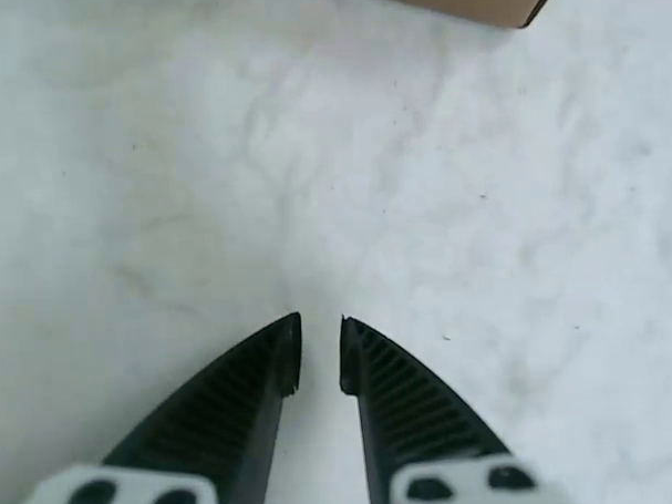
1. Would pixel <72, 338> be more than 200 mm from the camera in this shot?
No.
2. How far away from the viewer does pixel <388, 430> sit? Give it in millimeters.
93 mm.
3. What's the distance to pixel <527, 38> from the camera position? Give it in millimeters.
169 mm.
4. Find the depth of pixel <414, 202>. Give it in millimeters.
160 mm.
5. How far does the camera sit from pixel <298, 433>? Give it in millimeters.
148 mm.
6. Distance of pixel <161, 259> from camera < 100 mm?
No.
